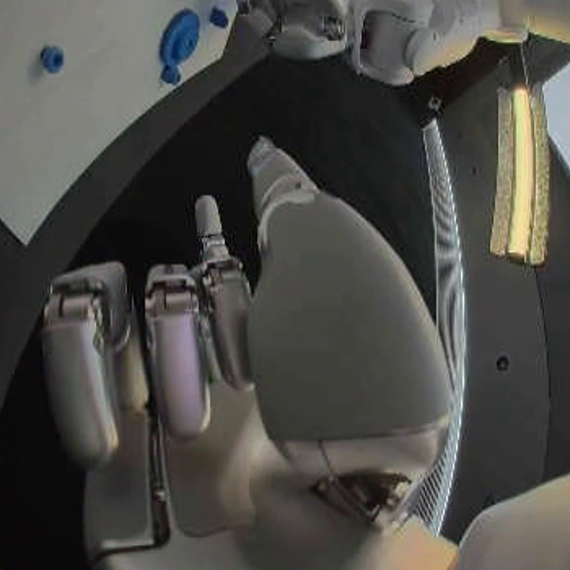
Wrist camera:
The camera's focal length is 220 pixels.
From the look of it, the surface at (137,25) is 11.1 cm from the camera.
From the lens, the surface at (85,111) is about 12.1 cm away.
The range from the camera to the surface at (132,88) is 16.6 cm.
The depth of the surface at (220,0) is 18.5 cm.
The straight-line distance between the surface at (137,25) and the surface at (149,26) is 1.7 cm.
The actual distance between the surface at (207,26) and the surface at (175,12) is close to 9.1 cm.
